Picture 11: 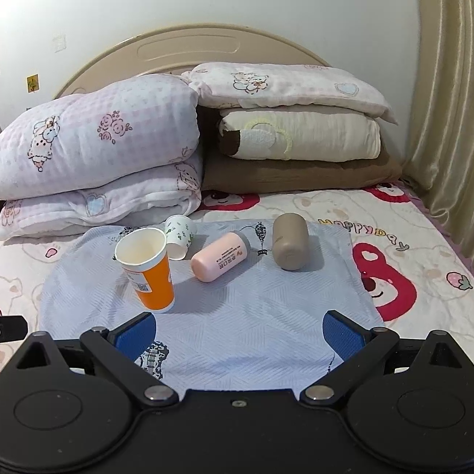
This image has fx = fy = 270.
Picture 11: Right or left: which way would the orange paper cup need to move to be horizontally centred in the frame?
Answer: right
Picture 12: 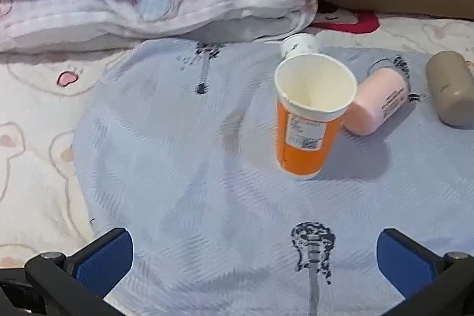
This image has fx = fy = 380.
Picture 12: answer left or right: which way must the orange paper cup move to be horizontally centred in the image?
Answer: left
